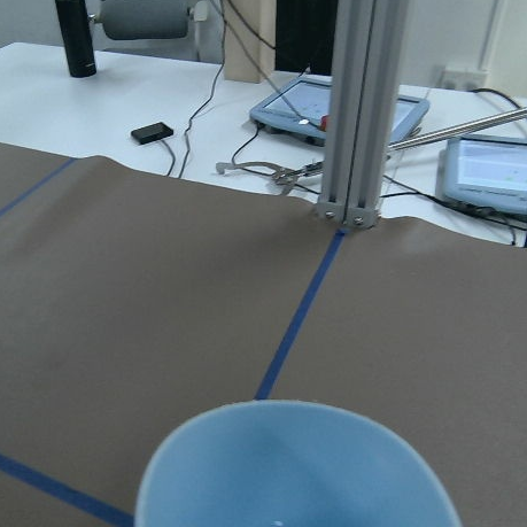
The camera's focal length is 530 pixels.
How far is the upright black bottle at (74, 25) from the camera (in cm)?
107.7
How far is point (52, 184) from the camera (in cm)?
70.8
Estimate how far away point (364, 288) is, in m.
0.52
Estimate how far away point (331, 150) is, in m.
0.57
